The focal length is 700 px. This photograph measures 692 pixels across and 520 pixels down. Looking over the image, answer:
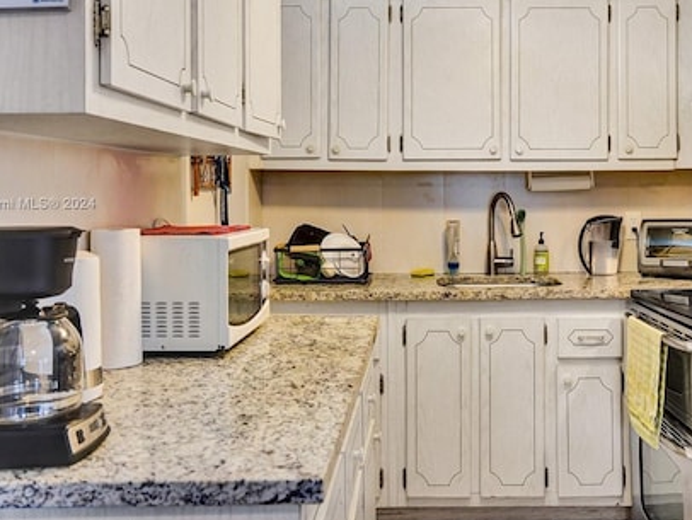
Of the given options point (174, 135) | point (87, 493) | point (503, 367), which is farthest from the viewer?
point (503, 367)

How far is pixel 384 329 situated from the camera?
2788 millimetres

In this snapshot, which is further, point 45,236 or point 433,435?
point 433,435

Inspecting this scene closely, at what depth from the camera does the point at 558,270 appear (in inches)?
129

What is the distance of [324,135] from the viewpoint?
3.05 m

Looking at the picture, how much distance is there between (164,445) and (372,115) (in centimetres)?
215

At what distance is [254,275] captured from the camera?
1.99 metres

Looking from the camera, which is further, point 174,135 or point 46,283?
point 174,135

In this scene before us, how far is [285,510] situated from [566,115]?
2414 mm

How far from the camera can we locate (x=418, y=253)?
10.9 ft

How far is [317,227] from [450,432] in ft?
3.75

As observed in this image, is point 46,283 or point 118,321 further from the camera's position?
point 118,321

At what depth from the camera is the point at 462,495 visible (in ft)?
9.24

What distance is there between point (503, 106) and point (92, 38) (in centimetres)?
223

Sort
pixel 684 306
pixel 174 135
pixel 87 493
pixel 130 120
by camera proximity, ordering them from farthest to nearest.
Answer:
pixel 684 306 > pixel 174 135 > pixel 130 120 > pixel 87 493

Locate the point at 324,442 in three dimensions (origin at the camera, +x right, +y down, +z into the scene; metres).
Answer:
(-0.03, 0.27, 1.09)

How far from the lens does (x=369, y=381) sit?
6.08ft

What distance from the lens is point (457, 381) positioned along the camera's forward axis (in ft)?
9.15

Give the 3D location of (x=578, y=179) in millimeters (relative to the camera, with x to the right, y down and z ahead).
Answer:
(1078, -369, 3133)

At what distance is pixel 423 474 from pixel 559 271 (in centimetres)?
114

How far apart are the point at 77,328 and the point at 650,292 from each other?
204 cm

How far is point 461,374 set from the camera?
278 cm

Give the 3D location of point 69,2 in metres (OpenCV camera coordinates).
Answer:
(-0.39, -0.36, 1.01)
